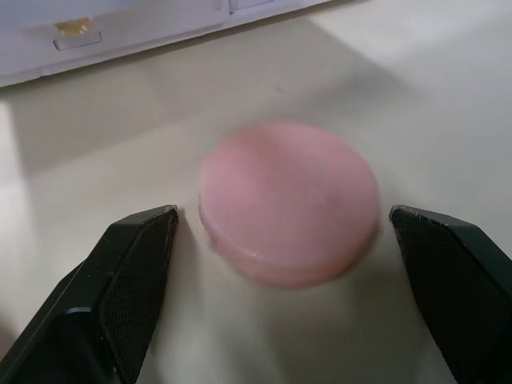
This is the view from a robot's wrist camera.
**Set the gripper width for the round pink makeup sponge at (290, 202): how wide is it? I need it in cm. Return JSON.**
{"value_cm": 5.2}

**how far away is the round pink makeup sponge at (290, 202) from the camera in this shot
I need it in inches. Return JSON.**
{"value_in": 3.5}

